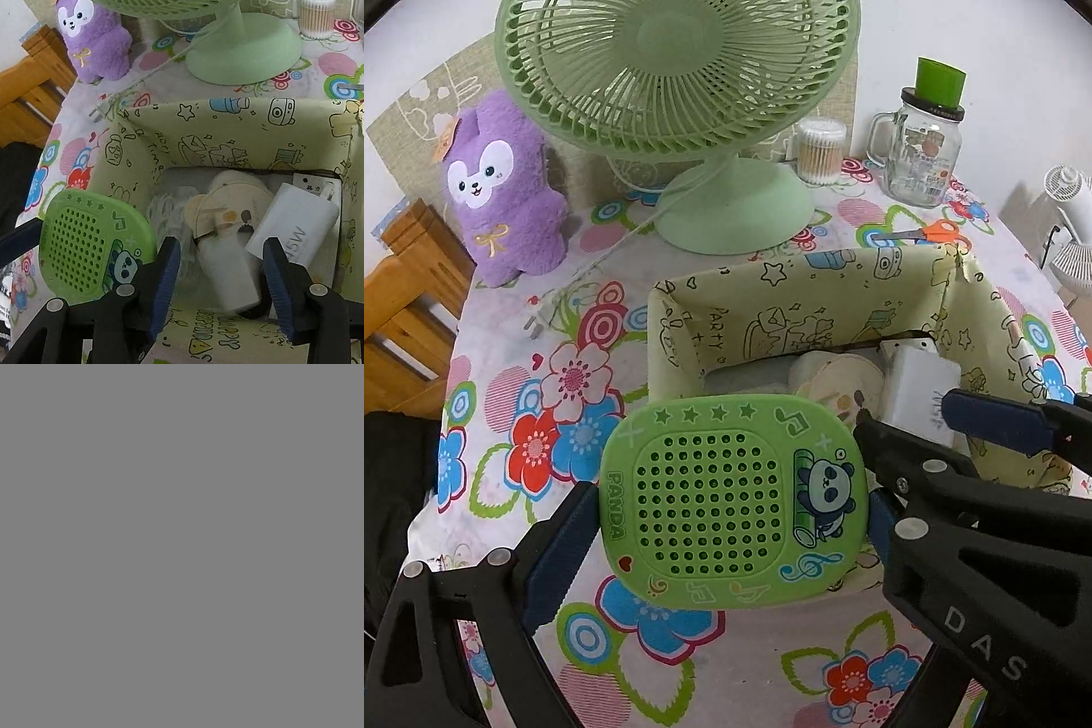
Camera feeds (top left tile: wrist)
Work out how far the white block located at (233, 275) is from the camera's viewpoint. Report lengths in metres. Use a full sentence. The white block located at (233, 275) lies at roughly 0.162 metres from the camera.
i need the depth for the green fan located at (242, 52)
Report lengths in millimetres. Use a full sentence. The green fan located at (242, 52) sits 286 millimetres from the camera.
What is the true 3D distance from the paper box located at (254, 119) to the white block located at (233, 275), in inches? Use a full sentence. The direct distance between the paper box located at (254, 119) and the white block located at (233, 275) works out to 4.4 inches.
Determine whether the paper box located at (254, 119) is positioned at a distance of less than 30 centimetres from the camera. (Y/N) Y.
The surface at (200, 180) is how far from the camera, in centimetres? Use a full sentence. The z-distance from the camera to the surface at (200, 180) is 24.0 centimetres.
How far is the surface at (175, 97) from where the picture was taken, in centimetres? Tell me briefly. The surface at (175, 97) sits 32.1 centimetres from the camera.
